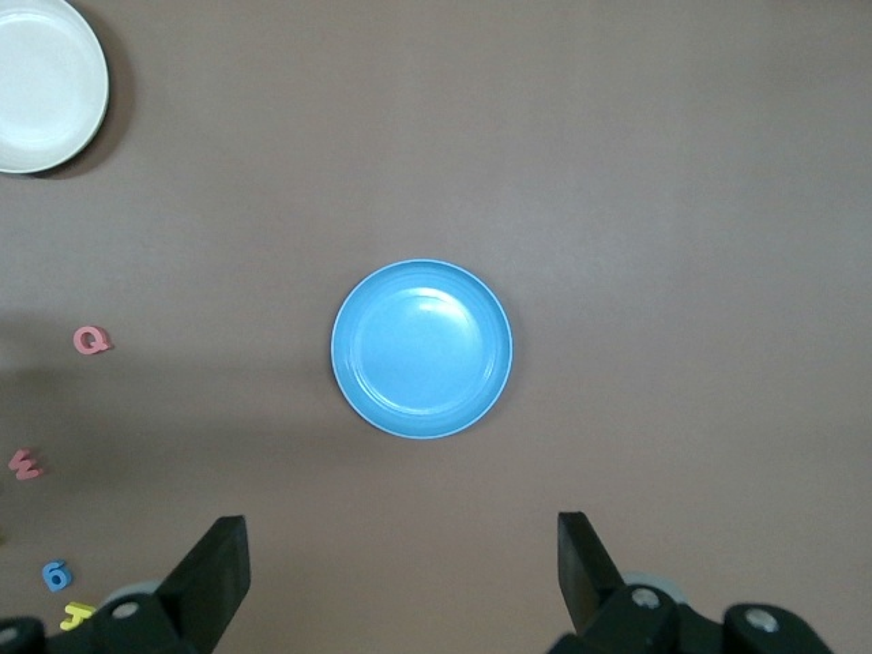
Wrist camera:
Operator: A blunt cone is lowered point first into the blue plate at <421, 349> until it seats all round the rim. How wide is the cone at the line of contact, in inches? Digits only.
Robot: 7
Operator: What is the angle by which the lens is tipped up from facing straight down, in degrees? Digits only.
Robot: 3
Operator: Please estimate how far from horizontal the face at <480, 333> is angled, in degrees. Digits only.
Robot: 11
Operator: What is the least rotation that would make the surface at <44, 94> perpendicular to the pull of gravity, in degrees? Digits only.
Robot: 0
